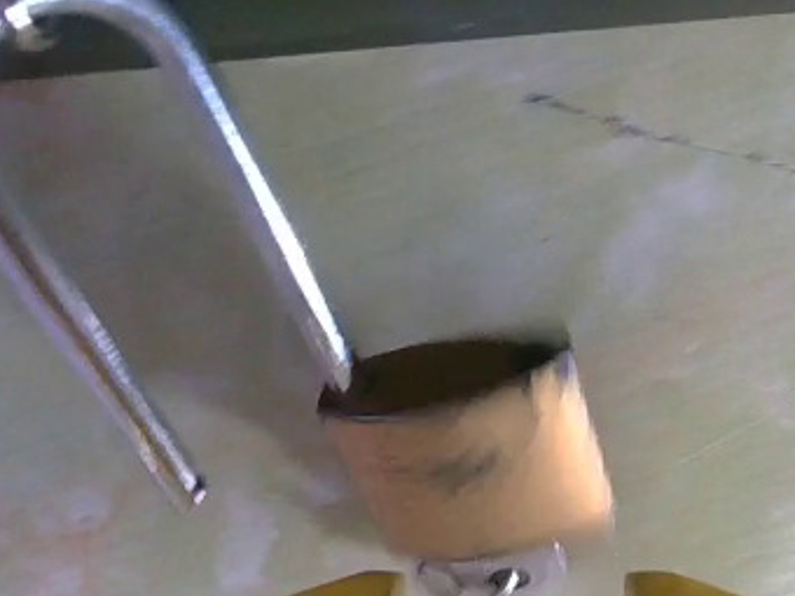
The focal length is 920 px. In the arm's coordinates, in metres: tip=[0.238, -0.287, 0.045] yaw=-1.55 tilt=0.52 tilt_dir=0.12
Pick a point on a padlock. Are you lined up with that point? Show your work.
Padlock: at (468, 452)
Spot straight below the gripper: (521, 523)
Error right in the picture ≈ -0.006 m
Error up in the picture ≈ 0.009 m
Picture right, in the arm's axes = (cos(yaw), sin(yaw)) = (cos(-1.55), sin(-1.55)) = (0.021, -1.000)
Picture up, in the arm's axes = (-sin(yaw), cos(yaw)) = (1.000, 0.021)
Move = error right × picture right + error up × picture up = -0.006 × (0.021, -1.000) + 0.009 × (1.000, 0.021) = (0.009, 0.006) m
Goal = tip + move = (0.238, -0.287) + (0.009, 0.006) = (0.247, -0.281) m
Distance to move = √(0.009² + 0.006²) = 0.011 m
Lined up (within 0.02 m)? 0.011 < 0.02, so yes
